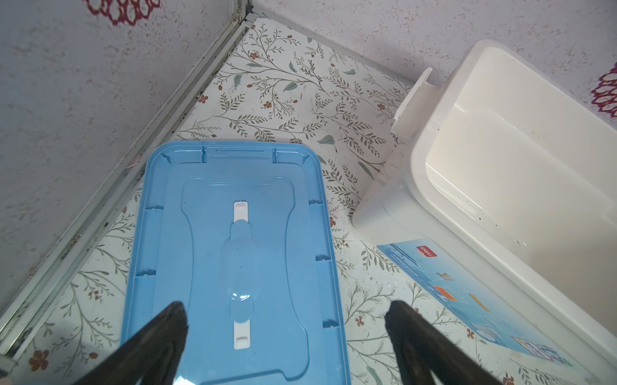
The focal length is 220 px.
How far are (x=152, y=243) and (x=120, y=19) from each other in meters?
0.259

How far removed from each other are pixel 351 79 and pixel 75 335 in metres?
0.538

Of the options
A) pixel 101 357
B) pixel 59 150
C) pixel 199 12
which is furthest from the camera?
pixel 199 12

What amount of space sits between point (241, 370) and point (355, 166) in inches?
12.09

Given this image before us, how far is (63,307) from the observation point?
0.777 ft

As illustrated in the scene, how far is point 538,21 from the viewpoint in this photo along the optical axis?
35.0 cm

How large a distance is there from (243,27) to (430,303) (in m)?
0.576

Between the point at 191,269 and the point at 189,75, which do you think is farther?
the point at 189,75

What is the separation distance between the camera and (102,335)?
235 mm

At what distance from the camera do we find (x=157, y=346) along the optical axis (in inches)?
2.89

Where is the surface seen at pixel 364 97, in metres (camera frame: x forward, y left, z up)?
(0.421, -0.145, 0.172)

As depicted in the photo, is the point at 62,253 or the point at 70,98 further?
the point at 62,253

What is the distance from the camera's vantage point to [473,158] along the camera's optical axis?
33.2 centimetres

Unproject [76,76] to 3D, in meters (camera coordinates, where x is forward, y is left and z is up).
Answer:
(0.242, 0.239, 0.121)

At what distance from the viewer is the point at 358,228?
314mm

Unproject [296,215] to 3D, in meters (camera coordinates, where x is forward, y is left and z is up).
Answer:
(0.311, -0.008, -0.033)

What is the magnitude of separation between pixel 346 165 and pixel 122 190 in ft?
1.120

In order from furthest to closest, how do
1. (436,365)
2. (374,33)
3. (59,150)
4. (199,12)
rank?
(374,33) > (199,12) > (59,150) > (436,365)

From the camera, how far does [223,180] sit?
310 millimetres

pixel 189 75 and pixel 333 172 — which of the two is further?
pixel 189 75

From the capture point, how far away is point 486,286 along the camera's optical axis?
199 mm

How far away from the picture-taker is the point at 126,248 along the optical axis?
0.266m

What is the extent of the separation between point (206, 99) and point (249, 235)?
0.225 m
